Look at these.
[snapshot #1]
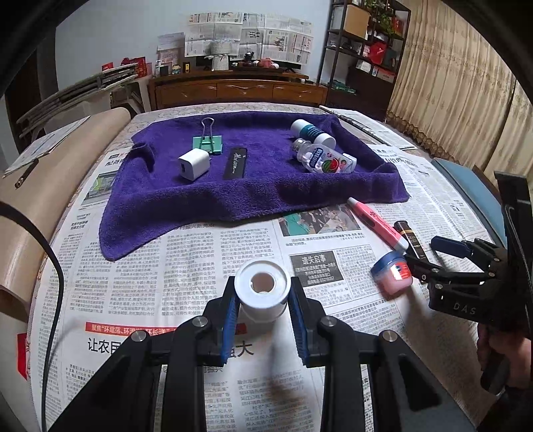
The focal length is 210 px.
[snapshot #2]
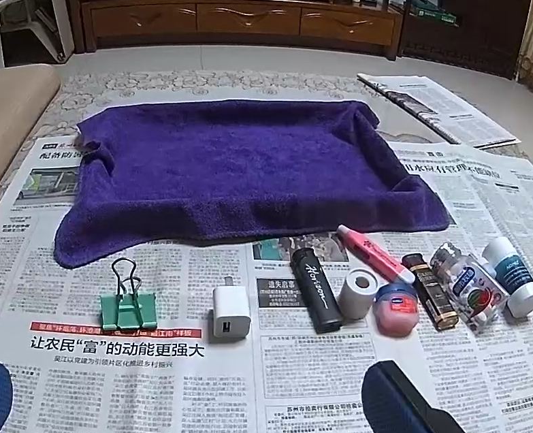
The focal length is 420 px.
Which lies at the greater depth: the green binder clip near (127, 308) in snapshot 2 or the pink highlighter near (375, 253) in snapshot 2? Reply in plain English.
Probably the pink highlighter.
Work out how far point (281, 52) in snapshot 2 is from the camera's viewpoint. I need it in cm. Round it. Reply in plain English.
Point (281, 52) in snapshot 2 sits about 213 centimetres away.
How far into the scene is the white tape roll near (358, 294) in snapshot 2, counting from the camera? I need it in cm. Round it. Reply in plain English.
Maybe 31 centimetres.
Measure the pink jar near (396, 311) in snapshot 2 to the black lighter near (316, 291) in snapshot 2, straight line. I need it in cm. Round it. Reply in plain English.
Roughly 7 centimetres.
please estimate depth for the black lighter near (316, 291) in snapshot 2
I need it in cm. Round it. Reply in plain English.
Roughly 33 centimetres.
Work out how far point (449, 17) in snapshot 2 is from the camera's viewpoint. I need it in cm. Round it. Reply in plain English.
Roughly 228 centimetres from the viewpoint.
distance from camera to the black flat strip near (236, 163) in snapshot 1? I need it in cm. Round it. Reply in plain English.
23 centimetres or so.
